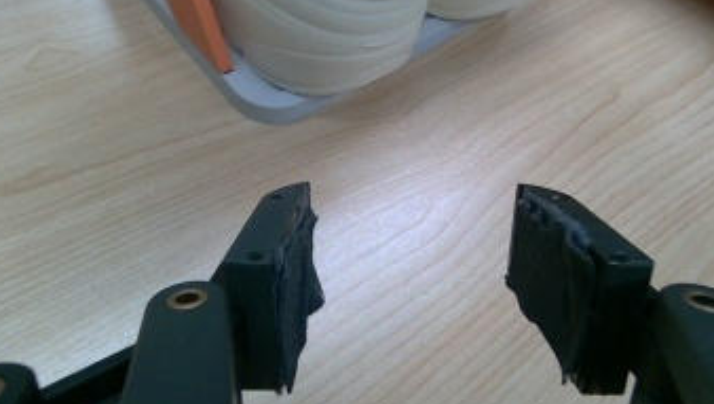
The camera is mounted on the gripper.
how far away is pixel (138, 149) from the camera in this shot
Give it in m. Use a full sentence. Pixel (138, 149) appears at a camera distance of 0.198m.
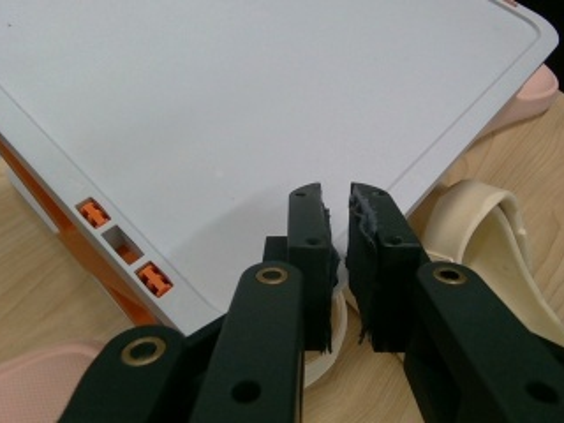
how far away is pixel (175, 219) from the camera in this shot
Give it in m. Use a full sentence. Pixel (175, 219) appears at a camera distance of 0.116m.
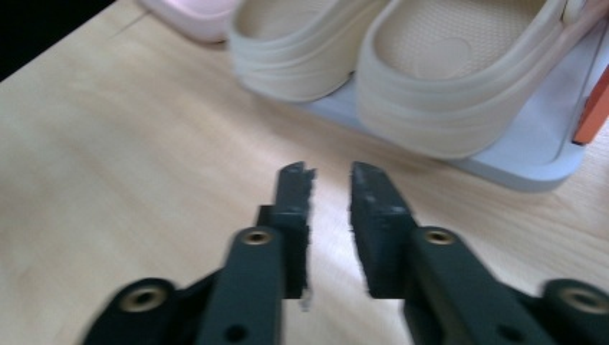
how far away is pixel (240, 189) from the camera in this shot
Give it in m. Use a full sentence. Pixel (240, 189) appears at a camera distance of 0.207m.
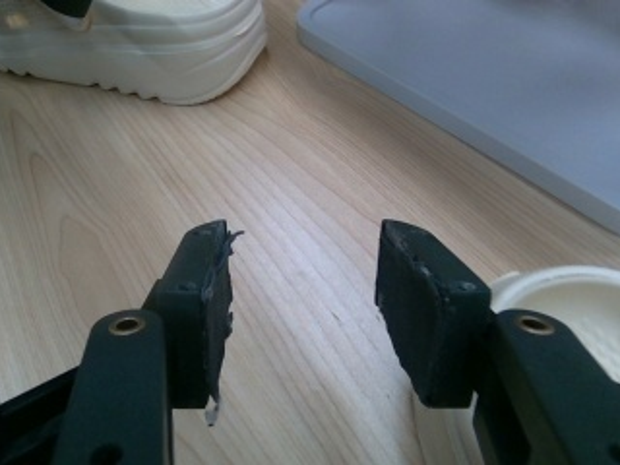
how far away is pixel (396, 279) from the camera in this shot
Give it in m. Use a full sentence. Pixel (396, 279) appears at a camera distance of 0.091m.
